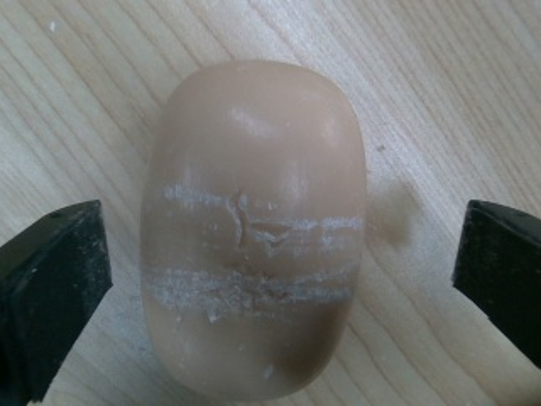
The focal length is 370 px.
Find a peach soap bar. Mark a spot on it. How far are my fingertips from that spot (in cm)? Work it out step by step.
Where the fingertips would meet: at (290, 224), depth: about 11.2 cm
Peach soap bar: at (256, 197), depth: about 7.5 cm
Ahead = object depth - fingertip depth = 7.5 - 11.2 = -3.7 cm
Right of the fingertips: about -1.0 cm
Down from the fingertips: about -0.8 cm
Total distance = sqrt(ahead^2 + right^2 + down^2) = sqrt((-3.7)^2 + (-1.0)^2 + (-0.8)^2) = 3.9 cm
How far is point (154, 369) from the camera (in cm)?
12.0
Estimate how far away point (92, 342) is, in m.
0.118
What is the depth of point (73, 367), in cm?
11.9
